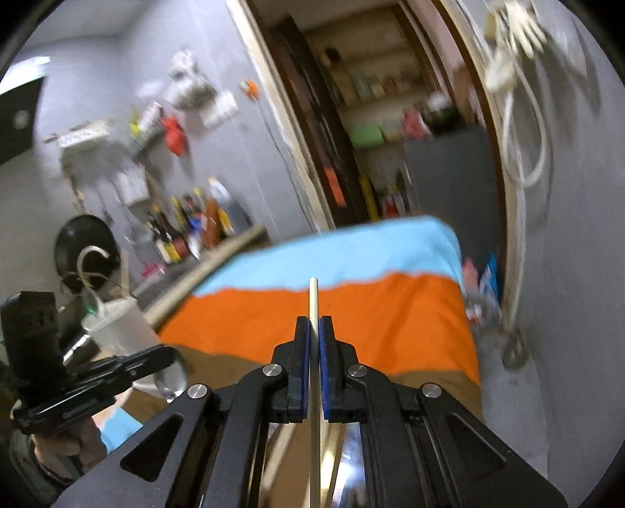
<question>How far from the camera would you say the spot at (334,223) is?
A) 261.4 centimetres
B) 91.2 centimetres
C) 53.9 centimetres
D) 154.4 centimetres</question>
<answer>B</answer>
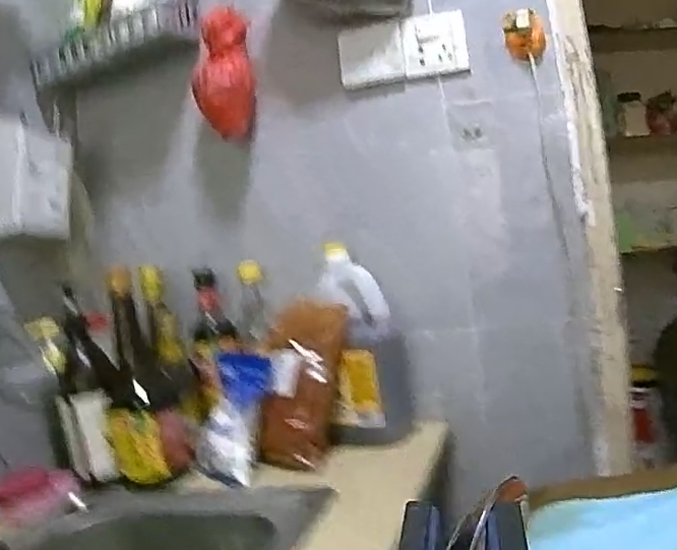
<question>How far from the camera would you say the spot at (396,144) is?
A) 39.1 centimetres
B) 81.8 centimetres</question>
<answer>B</answer>
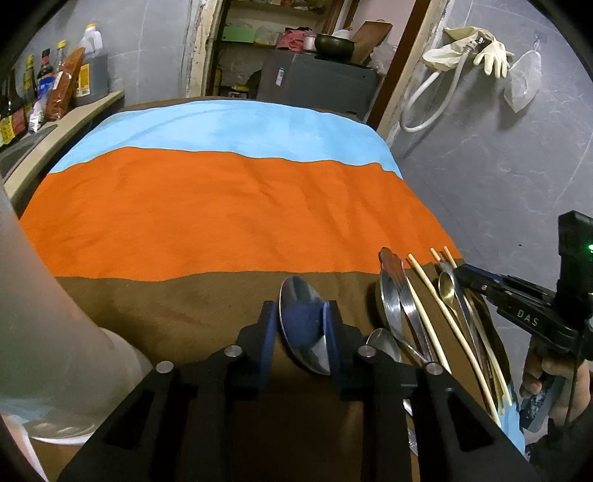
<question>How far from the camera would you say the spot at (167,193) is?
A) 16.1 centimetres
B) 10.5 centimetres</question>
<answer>A</answer>
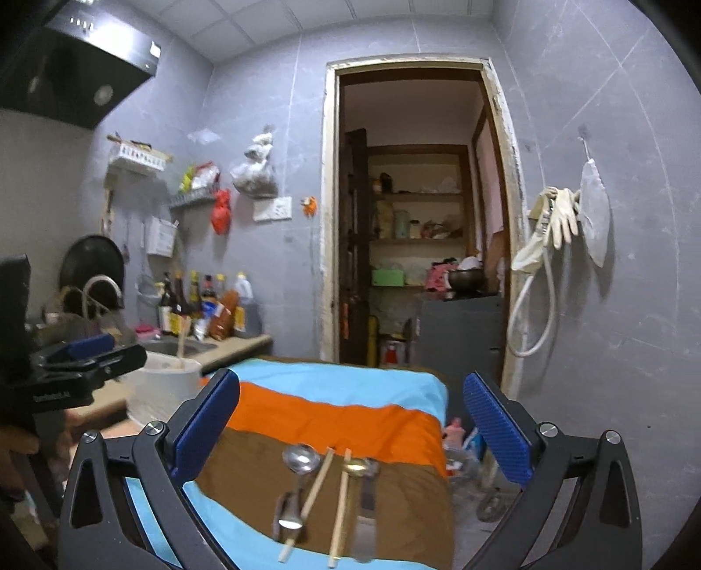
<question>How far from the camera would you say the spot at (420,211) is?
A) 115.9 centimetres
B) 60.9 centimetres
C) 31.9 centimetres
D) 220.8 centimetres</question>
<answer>D</answer>
